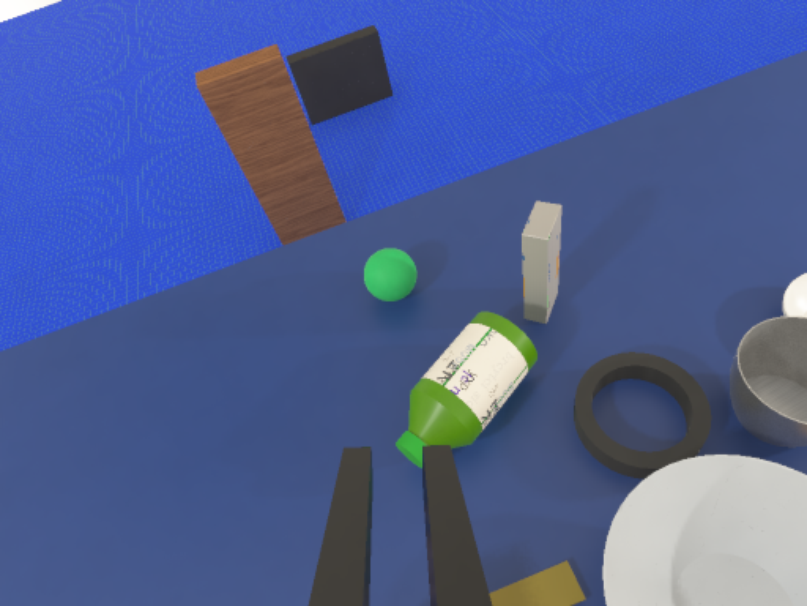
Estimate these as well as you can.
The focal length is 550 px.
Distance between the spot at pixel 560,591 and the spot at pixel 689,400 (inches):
7.1 inches
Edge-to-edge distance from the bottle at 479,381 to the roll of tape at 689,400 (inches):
1.6 inches
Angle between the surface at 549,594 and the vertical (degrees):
90 degrees
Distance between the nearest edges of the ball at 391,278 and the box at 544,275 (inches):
4.5 inches
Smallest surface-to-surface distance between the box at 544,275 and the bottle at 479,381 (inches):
1.8 inches
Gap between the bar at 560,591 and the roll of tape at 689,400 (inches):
3.2 inches
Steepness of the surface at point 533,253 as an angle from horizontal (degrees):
90 degrees
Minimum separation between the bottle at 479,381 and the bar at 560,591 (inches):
4.0 inches
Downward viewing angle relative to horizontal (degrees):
52 degrees
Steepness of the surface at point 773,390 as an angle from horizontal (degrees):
0 degrees
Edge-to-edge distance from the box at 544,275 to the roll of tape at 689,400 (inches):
2.7 inches
